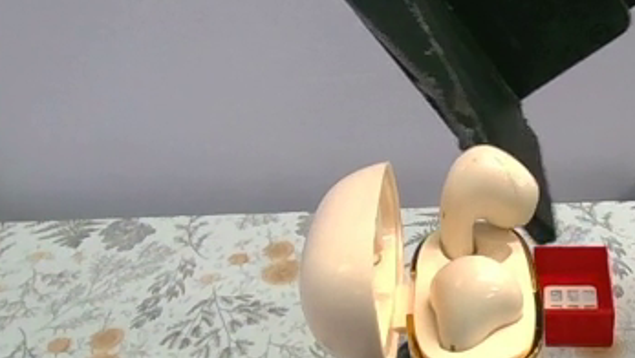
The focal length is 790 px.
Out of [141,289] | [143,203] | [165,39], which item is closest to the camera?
[141,289]

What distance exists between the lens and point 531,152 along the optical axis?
0.627ft

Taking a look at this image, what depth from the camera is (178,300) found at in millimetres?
736

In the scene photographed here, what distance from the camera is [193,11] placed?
0.815 meters

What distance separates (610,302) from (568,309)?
0.141ft

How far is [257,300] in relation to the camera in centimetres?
71.6

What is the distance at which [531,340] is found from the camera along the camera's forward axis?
11.9 cm

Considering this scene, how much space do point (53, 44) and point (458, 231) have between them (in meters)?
0.773

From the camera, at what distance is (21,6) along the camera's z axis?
0.843 meters

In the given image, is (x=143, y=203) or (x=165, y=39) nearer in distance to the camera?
(x=165, y=39)

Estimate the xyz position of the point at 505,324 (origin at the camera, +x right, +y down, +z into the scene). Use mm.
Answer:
(30, 23, 121)

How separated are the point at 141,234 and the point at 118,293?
104 millimetres

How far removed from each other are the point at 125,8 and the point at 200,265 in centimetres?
25.5

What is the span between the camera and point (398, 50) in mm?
184

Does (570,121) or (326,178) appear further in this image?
(326,178)

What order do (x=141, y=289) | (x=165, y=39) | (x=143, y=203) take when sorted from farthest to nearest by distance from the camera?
(x=143, y=203), (x=165, y=39), (x=141, y=289)

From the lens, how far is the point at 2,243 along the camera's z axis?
0.881 metres

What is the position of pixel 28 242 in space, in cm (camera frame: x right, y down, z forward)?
(-28.7, 6.9, 87.8)

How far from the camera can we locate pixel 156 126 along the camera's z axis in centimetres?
87.7

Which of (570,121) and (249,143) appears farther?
(249,143)

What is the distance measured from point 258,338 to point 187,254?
168 mm

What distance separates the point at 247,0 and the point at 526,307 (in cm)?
70.6

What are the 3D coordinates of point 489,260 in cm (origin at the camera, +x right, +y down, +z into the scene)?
(2.8, 1.3, 12.7)
